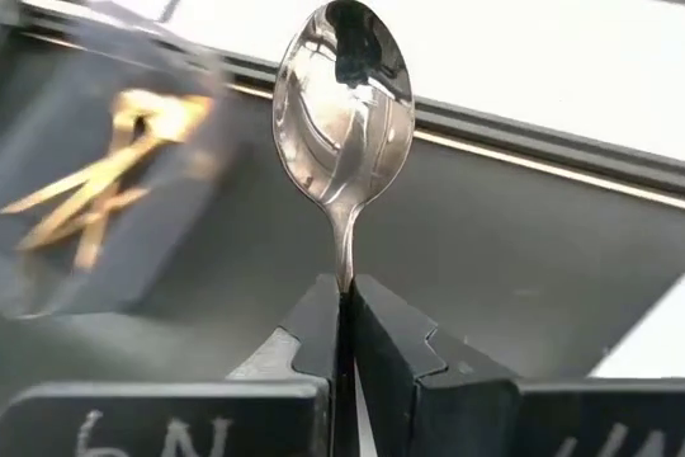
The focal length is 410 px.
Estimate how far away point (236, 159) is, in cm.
33.6
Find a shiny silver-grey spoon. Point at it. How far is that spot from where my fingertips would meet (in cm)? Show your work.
Where the fingertips would meet: at (352, 296), depth ≈ 10.9 cm
Shiny silver-grey spoon: at (343, 103), depth ≈ 10.7 cm
Ahead = object depth − fingertip depth = 10.7 − 10.9 = -0.2 cm
Right of the fingertips ≈ -0.3 cm
Down from the fingertips ≈ -5.0 cm
Total distance = √(ahead² + right² + down²) = √((-0.2)² + (-0.3)² + (-5.0)²) = 5.0 cm
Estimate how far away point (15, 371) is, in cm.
31.6
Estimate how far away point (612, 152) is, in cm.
28.1
